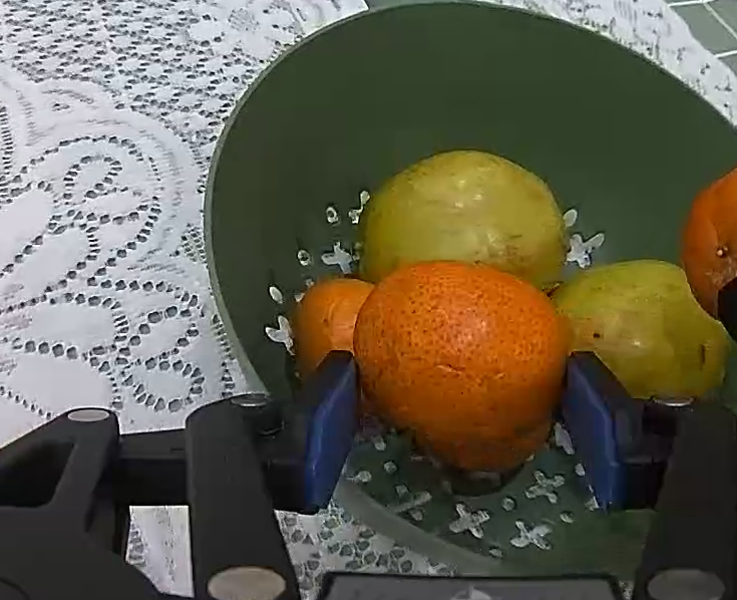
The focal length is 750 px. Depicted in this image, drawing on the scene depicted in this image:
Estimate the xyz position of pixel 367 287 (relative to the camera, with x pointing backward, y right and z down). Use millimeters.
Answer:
(-223, 0, -4)

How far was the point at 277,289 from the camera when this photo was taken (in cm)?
24.3

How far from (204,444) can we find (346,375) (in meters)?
0.046

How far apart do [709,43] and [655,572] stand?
0.433m

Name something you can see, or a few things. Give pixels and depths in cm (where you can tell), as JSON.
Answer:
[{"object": "lace cloth", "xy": [15, 44]}, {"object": "small orange", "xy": [326, 320], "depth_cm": 21.4}, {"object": "large orange", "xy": [461, 360], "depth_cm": 13.8}, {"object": "green bowl", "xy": [466, 84], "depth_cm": 26.1}]

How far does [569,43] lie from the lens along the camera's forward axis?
9.93 inches

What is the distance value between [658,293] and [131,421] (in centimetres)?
17.3

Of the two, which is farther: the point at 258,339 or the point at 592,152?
the point at 592,152

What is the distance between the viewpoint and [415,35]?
0.793 ft

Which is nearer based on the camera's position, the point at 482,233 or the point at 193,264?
the point at 482,233

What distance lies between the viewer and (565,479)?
0.240 m

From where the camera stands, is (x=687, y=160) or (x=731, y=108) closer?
(x=687, y=160)

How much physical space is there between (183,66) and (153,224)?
8.4 centimetres

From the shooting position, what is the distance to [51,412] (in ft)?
0.745

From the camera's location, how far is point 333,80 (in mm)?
231

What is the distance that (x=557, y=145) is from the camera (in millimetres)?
280

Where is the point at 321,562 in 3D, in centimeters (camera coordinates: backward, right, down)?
(-22.1, -1.6, 8.1)

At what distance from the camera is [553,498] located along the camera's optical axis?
0.776 feet
